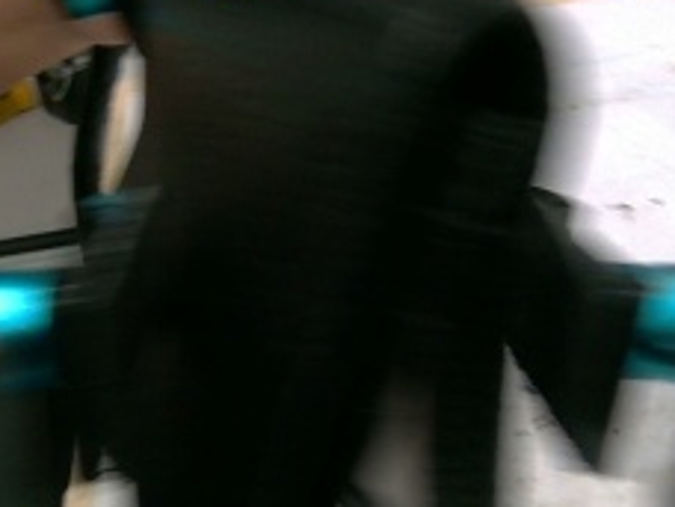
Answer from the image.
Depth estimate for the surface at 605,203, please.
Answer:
340mm.
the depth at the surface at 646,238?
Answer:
312mm.
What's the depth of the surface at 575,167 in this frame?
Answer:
371mm.
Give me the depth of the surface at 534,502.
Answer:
207mm.
